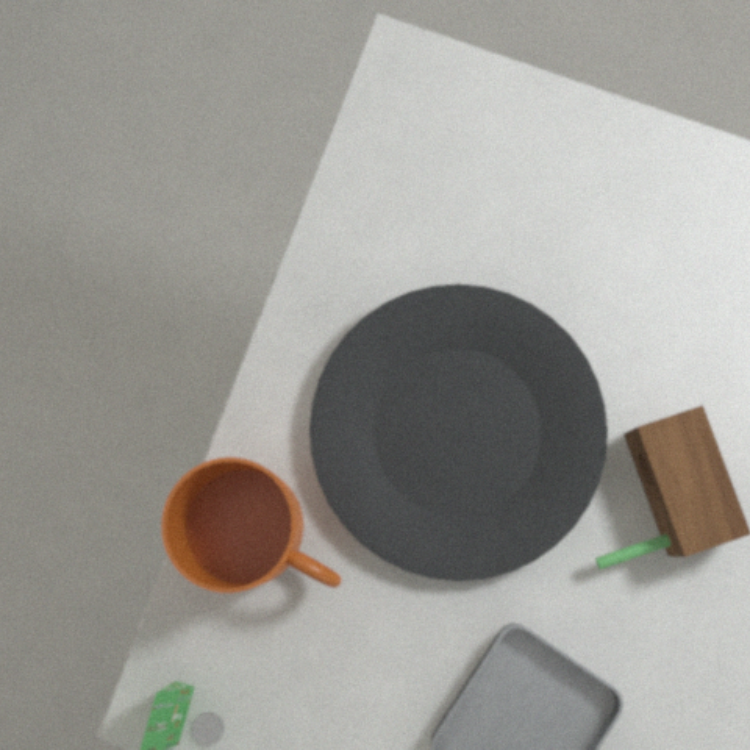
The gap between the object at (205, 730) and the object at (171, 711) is 0.5 centimeters.
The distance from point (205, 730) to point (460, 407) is 28.4 centimeters.
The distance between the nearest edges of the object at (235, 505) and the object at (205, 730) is 8.6 centimeters.
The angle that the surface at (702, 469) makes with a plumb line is 90°.
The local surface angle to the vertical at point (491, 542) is 75°.
